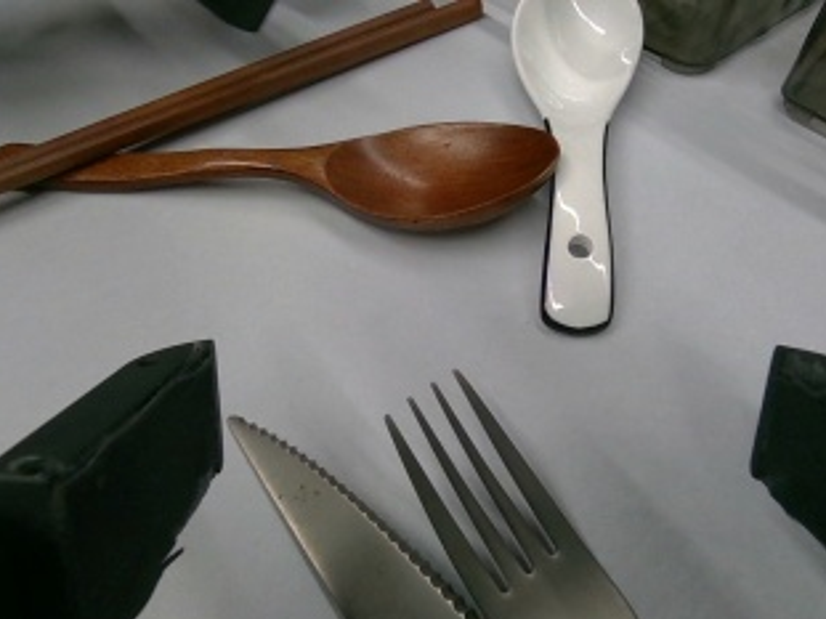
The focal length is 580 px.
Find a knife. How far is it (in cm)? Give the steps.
Pixel: (343, 530)
Edge pixels: (316, 575), (374, 516)
Span in the image = sqrt((374 - 316)^2 + (575 - 516)^2) = 83 px
Real span ≈ 1.5 cm
Depth = focal length * real span / span in the image = 580 * 1.5 / 83 = 10.5 cm
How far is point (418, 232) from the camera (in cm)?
16.2
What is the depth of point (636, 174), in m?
0.169
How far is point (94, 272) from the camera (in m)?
0.165
